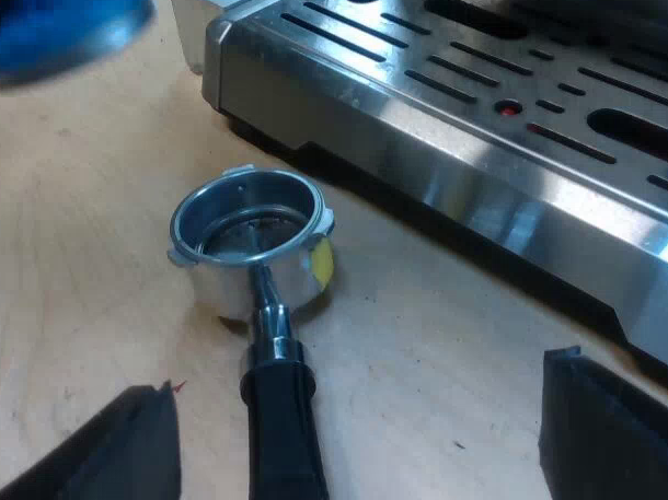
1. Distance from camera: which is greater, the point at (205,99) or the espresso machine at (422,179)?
point at (205,99)
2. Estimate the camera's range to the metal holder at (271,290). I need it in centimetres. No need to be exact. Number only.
24
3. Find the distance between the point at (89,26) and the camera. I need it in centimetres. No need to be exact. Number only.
16
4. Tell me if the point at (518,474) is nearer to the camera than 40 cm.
yes
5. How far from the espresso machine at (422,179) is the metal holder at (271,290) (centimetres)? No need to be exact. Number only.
8
